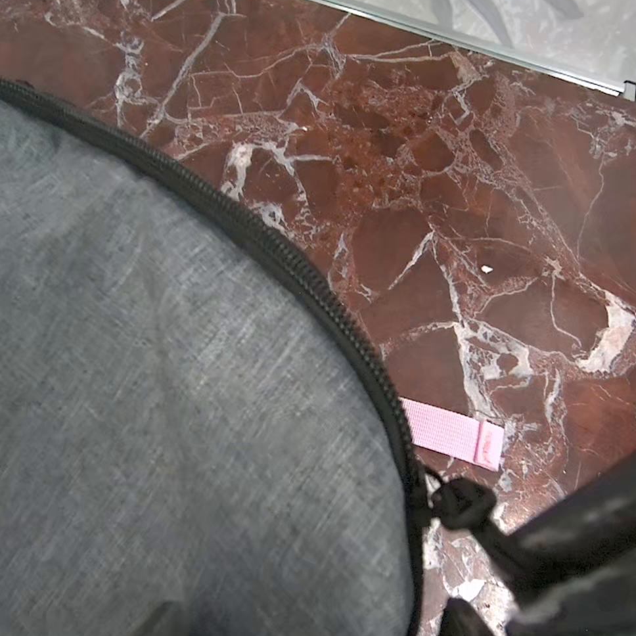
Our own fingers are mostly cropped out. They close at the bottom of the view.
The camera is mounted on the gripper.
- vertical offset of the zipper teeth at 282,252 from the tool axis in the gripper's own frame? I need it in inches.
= 2.5 up
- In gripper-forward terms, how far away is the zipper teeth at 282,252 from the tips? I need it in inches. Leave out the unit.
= 1.7
